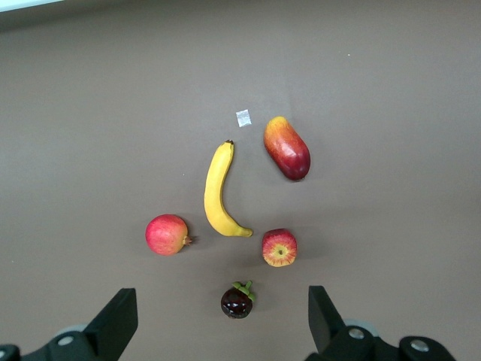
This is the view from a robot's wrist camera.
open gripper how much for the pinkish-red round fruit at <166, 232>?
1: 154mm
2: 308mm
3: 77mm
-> 3
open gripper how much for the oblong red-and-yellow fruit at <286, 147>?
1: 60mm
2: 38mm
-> 1
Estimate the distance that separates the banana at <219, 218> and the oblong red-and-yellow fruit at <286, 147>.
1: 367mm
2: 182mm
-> 2
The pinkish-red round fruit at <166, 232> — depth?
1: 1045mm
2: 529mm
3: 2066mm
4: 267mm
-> 2
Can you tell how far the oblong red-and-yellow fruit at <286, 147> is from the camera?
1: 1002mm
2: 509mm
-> 2
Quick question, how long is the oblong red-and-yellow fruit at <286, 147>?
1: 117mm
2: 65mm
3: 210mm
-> 1
